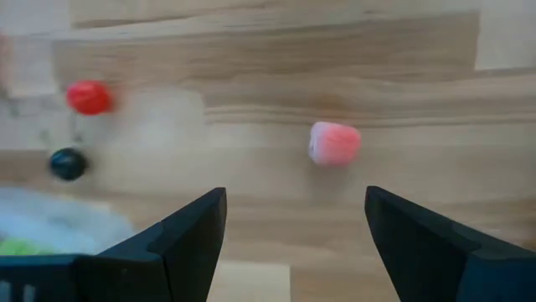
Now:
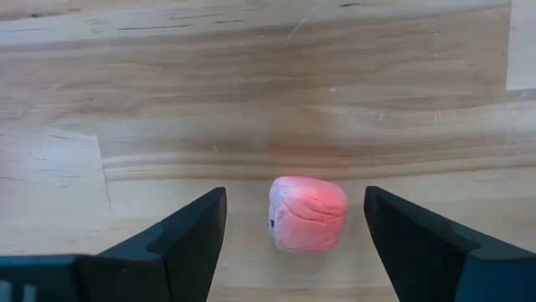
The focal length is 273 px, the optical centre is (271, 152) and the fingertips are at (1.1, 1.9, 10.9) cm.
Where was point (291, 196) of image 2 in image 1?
[324, 134]
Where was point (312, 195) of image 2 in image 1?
[338, 134]
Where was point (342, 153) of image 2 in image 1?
[361, 109]
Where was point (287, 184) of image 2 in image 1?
[322, 127]
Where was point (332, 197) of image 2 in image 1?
[351, 136]
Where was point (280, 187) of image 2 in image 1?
[318, 129]
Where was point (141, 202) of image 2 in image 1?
[229, 138]
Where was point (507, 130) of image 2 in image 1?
[477, 97]
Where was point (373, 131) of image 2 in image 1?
[383, 95]
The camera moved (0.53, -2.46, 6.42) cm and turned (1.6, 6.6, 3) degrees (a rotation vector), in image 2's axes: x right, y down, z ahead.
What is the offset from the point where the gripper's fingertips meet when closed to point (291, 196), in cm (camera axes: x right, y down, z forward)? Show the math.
Same point in image 1: (324, 134)
Lens distortion: small
Without the rotation = (324, 134) rotated by (-1.6, -6.6, -3) degrees = (291, 140)
Shift in y = 140 − 196 = -56 px
Pixels from centre = 140 − 152 = -12 px
Depth = (focal length × move down − pixels from centre × move ahead) ÷ shift = (273 × (-2.46) − (-12) × 6.42) ÷ (-56) = (-671.58 − (-77.04)) ÷ (-56) = -594.54 ÷ (-56) = 10.6 cm
Right of the camera = (x − centre x) × depth ÷ focal length = (291 − 271) × 10.6 ÷ 273 = 0.8 cm
Down from the camera = (y − centre y) × depth ÷ focal length = (196 − 152) × 10.6 ÷ 273 = 1.7 cm
Offset = (right, down, depth) − fingertips = (0.8, 1.7, 10.6) − (1.1, 1.9, 10.9) = (-0.3, -0.2, -0.3) cm
Would closing now pinch that exact spot? yes
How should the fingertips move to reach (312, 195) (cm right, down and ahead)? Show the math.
Same point in image 1: (338, 134)
Lens distortion: small
Without the rotation = (338, 134) rotated by (-1.6, -6.6, -3) degrees = (305, 139)
Shift in y = 139 − 195 = -56 px
Pixels from centre = 139 − 152 = -13 px
Depth = (focal length × move down − pixels from centre × move ahead) ÷ shift = (273 × (-2.46) − (-13) × 6.42) ÷ (-56) = (-671.58 − (-83.46)) ÷ (-56) = -588.12 ÷ (-56) = 10.5 cm
Right of the camera = (x − centre x) × depth ÷ focal length = (312 − 271) × 10.5 ÷ 273 = 1.6 cm
Down from the camera = (y − centre y) × depth ÷ focal length = (195 − 152) × 10.5 ÷ 273 = 1.7 cm
Offset = (right, down, depth) − fingertips = (1.6, 1.7, 10.5) − (1.1, 1.9, 10.9) = (0.5, -0.2, -0.4) cm
Would closing now pinch that exact spot? yes
